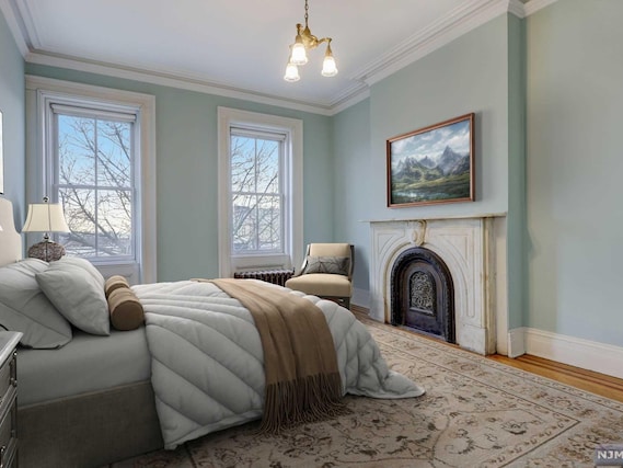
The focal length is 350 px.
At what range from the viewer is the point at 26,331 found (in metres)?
1.43

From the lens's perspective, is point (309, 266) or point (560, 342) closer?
point (560, 342)

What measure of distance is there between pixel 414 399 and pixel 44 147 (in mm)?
4210

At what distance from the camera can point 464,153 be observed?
3357 millimetres

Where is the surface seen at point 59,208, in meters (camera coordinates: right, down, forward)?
(-2.30, -0.23, 3.12)

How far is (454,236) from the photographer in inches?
132

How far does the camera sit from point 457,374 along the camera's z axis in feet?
8.56

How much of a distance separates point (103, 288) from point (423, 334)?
9.67 feet

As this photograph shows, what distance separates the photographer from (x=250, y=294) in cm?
231

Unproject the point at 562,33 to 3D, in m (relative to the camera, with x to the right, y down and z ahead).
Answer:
(1.98, -1.59, 2.89)

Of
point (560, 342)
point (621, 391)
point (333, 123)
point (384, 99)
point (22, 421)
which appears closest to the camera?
point (22, 421)

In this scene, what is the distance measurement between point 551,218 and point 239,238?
3529mm

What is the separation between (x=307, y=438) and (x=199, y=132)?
3810 mm

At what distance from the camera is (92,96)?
380cm

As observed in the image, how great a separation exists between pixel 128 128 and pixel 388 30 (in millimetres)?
3122

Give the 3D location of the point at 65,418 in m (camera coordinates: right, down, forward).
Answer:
(-1.03, 0.77, 1.43)

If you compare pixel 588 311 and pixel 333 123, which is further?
pixel 333 123

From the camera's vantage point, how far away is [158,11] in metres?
3.05

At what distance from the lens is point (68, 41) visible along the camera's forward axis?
3441 mm

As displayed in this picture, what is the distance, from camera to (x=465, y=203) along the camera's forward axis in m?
3.40

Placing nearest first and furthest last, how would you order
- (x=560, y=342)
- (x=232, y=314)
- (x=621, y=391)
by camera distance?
(x=232, y=314)
(x=621, y=391)
(x=560, y=342)

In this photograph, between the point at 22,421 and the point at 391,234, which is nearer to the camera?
the point at 22,421

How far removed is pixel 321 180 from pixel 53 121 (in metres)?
3.45
